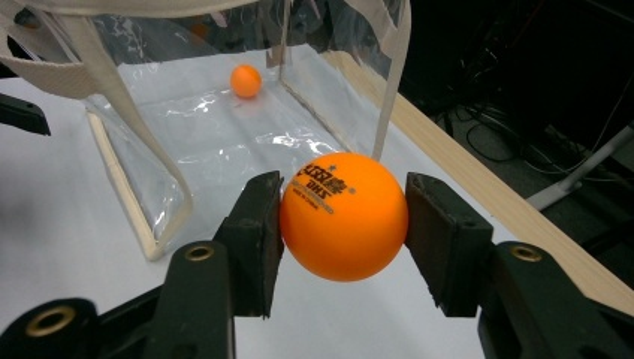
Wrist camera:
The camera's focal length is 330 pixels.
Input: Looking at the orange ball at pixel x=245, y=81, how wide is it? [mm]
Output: The width of the orange ball at pixel x=245, y=81 is 37 mm.
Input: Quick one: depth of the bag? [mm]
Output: The camera is separated from the bag by 409 mm.
